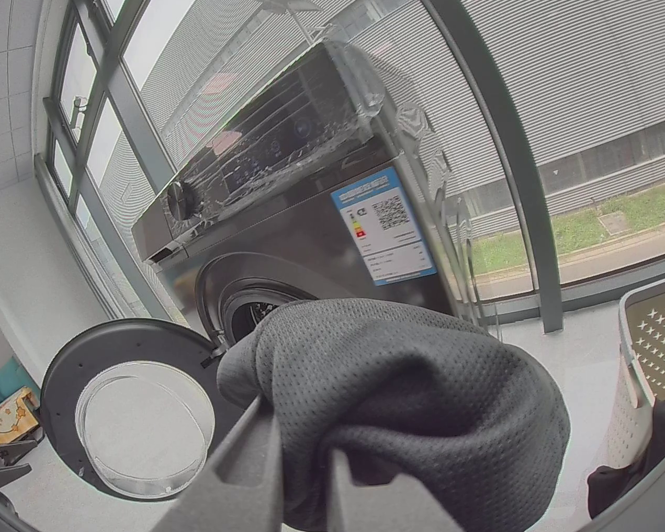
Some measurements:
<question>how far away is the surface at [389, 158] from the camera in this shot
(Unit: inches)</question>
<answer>8.7 in from the camera.</answer>
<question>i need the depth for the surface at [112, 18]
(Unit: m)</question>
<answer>Depth: 0.906 m.</answer>
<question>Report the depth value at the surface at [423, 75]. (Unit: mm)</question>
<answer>Its depth is about 648 mm.</answer>
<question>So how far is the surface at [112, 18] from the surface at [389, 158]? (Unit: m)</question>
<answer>roughly 2.074 m</answer>
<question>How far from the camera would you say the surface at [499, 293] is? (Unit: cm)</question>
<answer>Estimated at 90.4 cm.</answer>
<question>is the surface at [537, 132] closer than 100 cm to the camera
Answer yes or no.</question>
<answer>Yes</answer>
